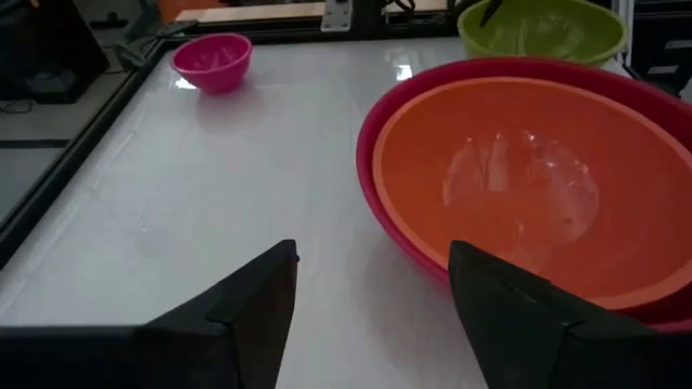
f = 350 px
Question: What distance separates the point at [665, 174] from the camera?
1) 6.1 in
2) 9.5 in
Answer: 2)

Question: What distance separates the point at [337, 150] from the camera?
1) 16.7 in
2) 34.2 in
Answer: 1)

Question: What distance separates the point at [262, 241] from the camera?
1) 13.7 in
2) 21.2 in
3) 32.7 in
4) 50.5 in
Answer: 1)

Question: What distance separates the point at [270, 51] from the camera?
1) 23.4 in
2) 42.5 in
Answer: 1)

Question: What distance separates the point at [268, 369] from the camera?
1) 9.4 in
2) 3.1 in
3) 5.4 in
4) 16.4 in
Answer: 2)

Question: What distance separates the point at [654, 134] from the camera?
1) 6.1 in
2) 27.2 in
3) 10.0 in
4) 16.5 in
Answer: 3)

